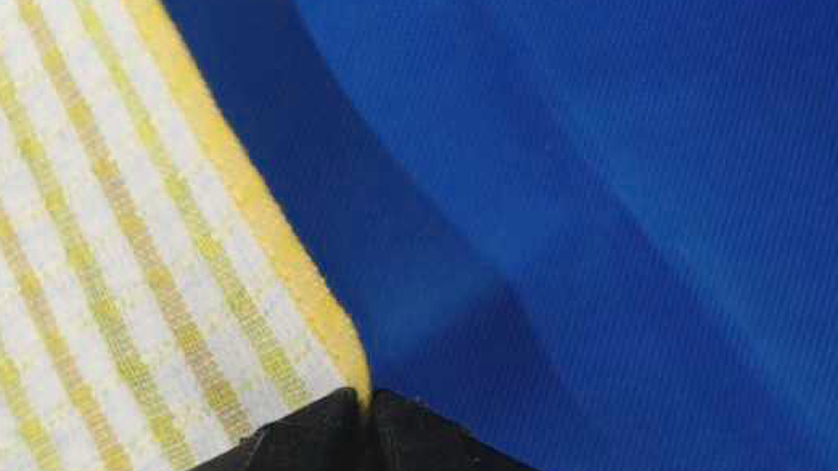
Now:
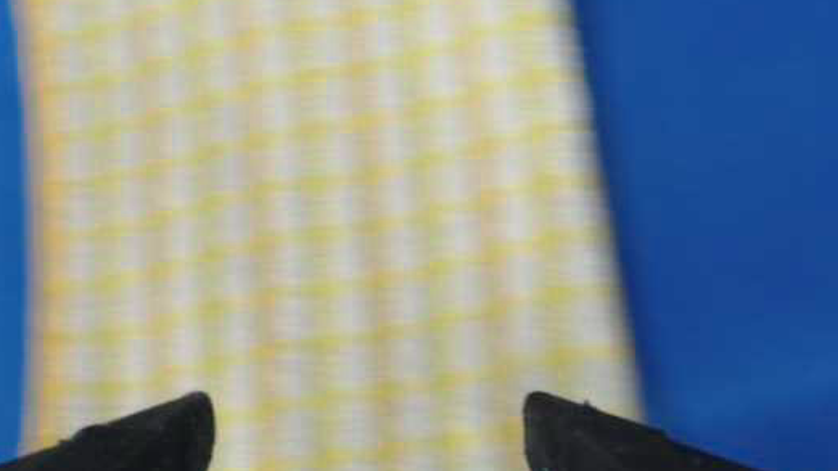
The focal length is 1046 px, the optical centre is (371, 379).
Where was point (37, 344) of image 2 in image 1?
out of view
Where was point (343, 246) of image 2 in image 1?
out of view
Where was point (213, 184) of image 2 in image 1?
out of view
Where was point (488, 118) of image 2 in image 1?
out of view
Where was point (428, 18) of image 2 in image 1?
out of view
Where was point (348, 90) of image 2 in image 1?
out of view
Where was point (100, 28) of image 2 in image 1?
out of view
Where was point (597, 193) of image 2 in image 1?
out of view
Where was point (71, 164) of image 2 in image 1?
out of view
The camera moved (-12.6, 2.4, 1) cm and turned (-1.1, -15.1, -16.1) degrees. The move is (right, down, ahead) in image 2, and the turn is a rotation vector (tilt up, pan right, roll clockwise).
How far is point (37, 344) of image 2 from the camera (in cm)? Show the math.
In image 1: out of view, so can't triangulate
Depth ≈ 25.6 cm
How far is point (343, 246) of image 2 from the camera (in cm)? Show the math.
In image 1: out of view, so can't triangulate
Depth ≈ 24.2 cm
